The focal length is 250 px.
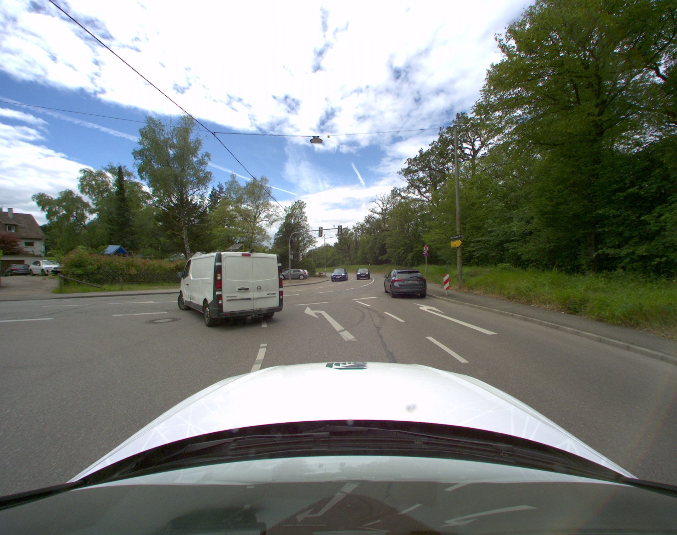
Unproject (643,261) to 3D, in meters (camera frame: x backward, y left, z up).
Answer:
(-8.97, -10.62, 0.15)

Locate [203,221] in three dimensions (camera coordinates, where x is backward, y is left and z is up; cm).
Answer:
(-3111, 1722, 543)

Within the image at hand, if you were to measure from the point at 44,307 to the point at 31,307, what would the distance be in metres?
0.57

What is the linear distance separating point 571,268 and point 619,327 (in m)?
9.61

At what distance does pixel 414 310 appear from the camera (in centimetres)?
865

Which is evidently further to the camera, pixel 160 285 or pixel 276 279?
pixel 160 285

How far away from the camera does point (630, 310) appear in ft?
18.8

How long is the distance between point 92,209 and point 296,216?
32.6 metres

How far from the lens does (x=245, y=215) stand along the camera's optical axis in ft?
143

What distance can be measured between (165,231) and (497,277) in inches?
1352

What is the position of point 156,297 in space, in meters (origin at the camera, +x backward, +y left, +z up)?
(-14.22, 10.47, -1.73)

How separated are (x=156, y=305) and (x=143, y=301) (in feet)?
8.94

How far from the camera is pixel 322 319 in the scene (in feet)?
24.4

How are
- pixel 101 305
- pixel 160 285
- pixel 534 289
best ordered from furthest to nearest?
pixel 160 285, pixel 101 305, pixel 534 289

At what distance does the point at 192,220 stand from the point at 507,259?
32114 mm

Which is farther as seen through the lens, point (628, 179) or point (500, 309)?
point (628, 179)

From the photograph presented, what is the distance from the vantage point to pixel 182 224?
90.2 ft

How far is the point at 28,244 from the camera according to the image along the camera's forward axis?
4576cm

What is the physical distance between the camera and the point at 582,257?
39.4 ft

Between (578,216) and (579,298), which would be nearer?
(579,298)

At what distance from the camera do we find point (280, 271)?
7.03m

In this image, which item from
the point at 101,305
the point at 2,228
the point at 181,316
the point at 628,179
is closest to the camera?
the point at 181,316

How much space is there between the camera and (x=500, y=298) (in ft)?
34.1
